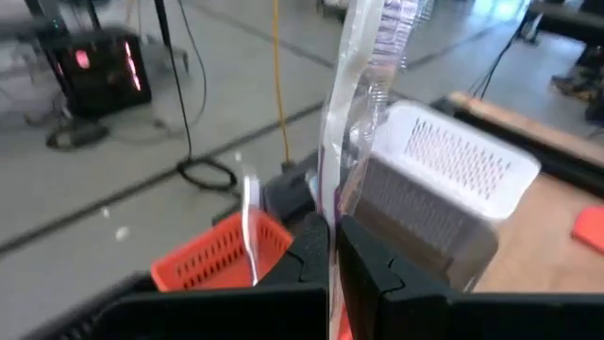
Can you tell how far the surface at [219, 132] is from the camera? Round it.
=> 2.0 m or so.
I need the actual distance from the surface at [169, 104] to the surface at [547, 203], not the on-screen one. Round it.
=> About 2.3 m.
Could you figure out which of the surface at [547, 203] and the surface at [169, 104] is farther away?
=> The surface at [169, 104] is further.
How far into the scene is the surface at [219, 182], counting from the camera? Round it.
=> I'd estimate 1.6 m.
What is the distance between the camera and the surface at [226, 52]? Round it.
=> Looks like 3.0 m.
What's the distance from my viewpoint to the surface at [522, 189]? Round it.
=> About 0.3 m from the camera.
